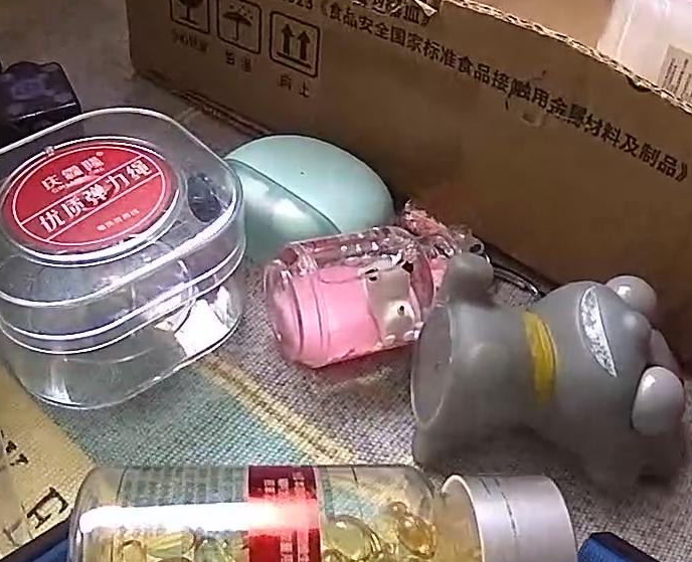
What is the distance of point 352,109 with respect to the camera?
24.1 centimetres

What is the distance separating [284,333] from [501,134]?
8.4cm

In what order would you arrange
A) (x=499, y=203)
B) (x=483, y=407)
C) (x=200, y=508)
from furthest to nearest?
(x=499, y=203) → (x=483, y=407) → (x=200, y=508)

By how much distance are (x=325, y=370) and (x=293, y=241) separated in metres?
0.04

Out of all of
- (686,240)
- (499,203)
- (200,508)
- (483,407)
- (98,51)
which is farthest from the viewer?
(98,51)

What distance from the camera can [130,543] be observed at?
0.357 ft

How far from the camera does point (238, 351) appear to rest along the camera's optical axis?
20.7 centimetres

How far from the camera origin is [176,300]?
0.598 ft

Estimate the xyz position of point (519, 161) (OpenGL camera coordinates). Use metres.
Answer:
(0.050, 0.035, -0.212)

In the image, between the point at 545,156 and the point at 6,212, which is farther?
the point at 545,156

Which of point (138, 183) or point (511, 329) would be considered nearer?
point (511, 329)

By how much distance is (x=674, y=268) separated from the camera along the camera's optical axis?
7.81 inches

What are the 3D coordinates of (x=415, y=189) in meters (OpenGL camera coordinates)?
(0.023, 0.030, -0.244)

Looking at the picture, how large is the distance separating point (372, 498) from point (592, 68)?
125mm

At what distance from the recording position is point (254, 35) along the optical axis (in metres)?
0.25

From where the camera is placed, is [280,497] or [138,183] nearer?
[280,497]

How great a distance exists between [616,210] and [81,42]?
242 millimetres

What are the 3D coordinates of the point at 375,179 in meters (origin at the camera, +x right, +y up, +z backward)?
(0.009, 0.032, -0.234)

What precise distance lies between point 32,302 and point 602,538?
5.30 inches

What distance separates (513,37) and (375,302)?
0.263 ft

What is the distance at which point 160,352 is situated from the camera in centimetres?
19.0

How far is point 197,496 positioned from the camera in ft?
0.38

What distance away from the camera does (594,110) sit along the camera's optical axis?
0.618 ft
